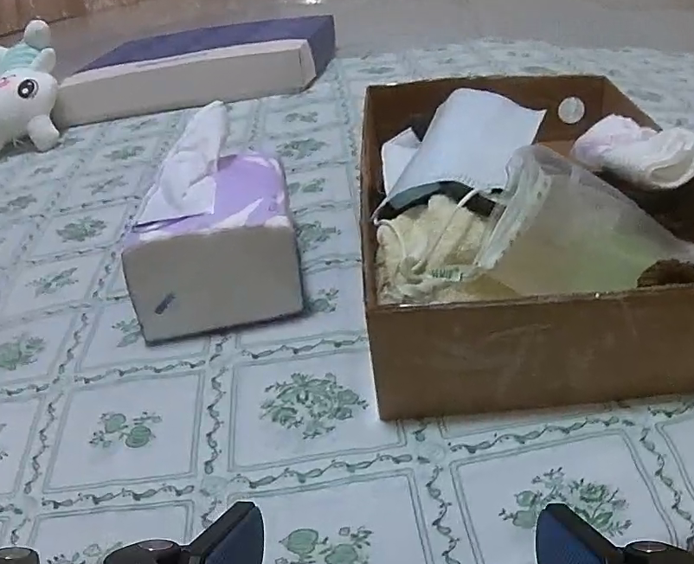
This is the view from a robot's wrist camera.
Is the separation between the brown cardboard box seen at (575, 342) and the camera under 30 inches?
Yes

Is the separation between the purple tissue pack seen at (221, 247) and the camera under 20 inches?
Yes

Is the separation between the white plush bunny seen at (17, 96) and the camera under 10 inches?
No

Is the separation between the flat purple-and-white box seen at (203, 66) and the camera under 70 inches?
Yes

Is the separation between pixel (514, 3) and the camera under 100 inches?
Yes

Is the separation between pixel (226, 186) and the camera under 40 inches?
Yes

